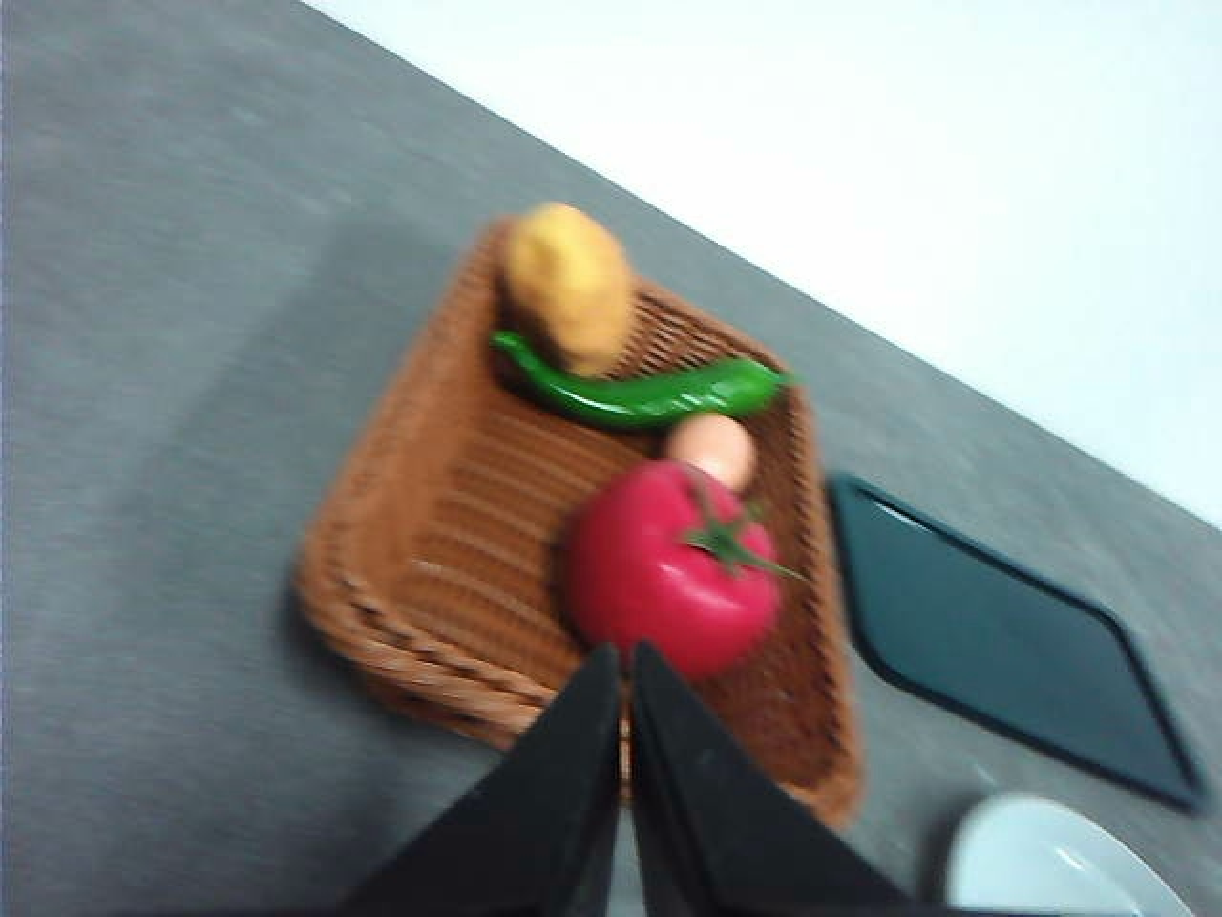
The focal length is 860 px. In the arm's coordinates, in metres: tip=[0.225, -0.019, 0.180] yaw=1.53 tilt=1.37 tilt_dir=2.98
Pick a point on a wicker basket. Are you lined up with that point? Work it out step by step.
Wicker basket: at (411, 554)
Spot straight below the gripper: below the picture
Gap right in the picture ≈ -0.014 m
Gap up in the picture ≈ 0.166 m
Picture right, in the arm's axes = (cos(yaw), sin(yaw)) = (cos(1.53), sin(1.53)) = (0.041, 0.999)
Picture up, in the arm's axes = (-sin(yaw), cos(yaw)) = (-0.999, 0.041)
Move = gap right × picture right + gap up × picture up = -0.014 × (0.041, 0.999) + 0.166 × (-0.999, 0.041) = (-0.166, -0.007) m
Target = tip + move = (0.225, -0.019) + (-0.166, -0.007) = (0.059, -0.026) m
Length of the move = √((-0.166)² + (-0.007)²) = 0.166 m
Lined up (within 0.02 m)? 0.166 ≥ 0.02, so no
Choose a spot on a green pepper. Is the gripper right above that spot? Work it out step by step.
Green pepper: at (640, 396)
Spot straight below the gripper: below the picture
Gap right in the picture ≈ 0.067 m
Gap up in the picture ≈ 0.296 m
Picture right, in the arm's axes = (cos(yaw), sin(yaw)) = (cos(1.53), sin(1.53)) = (0.041, 0.999)
Picture up, in the arm's axes = (-sin(yaw), cos(yaw)) = (-0.999, 0.041)
Move = gap right × picture right + gap up × picture up = 0.067 × (0.041, 0.999) + 0.296 × (-0.999, 0.041) = (-0.293, 0.079) m
Target = tip + move = (0.225, -0.019) + (-0.293, 0.079) = (-0.068, 0.060) m
Length of the move = √((-0.293)² + 0.079²) = 0.303 m
Lined up (within 0.02 m)? 0.303 ≥ 0.02, so no
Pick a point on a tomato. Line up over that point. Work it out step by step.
Tomato: at (669, 566)
Spot straight below the gripper: below the picture
Gap right in the picture ≈ 0.063 m
Gap up in the picture ≈ 0.143 m
Picture right, in the arm's axes = (cos(yaw), sin(yaw)) = (cos(1.53), sin(1.53)) = (0.041, 0.999)
Picture up, in the arm's axes = (-sin(yaw), cos(yaw)) = (-0.999, 0.041)
Move = gap right × picture right + gap up × picture up = 0.063 × (0.041, 0.999) + 0.143 × (-0.999, 0.041) = (-0.140, 0.069) m
Target = tip + move = (0.225, -0.019) + (-0.140, 0.069) = (0.085, 0.050) m
Length of the move = √((-0.140)² + 0.069²) = 0.156 m
Lined up before the move (within 0.02 m)? 0.156 ≥ 0.02, so no
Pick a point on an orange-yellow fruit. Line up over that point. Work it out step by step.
Orange-yellow fruit: at (568, 285)
Spot straight below the gripper: below the picture
Gap right in the picture ≈ 0.006 m
Gap up in the picture ≈ 0.276 m
Picture right, in the arm's axes = (cos(yaw), sin(yaw)) = (cos(1.53), sin(1.53)) = (0.041, 0.999)
Picture up, in the arm's axes = (-sin(yaw), cos(yaw)) = (-0.999, 0.041)
Move = gap right × picture right + gap up × picture up = 0.006 × (0.041, 0.999) + 0.276 × (-0.999, 0.041) = (-0.275, 0.017) m
Target = tip + move = (0.225, -0.019) + (-0.275, 0.017) = (-0.050, -0.002) m
Length of the move = √((-0.275)² + 0.017²) = 0.276 m
Lined up before the move (within 0.02 m)? 0.276 ≥ 0.02, so no
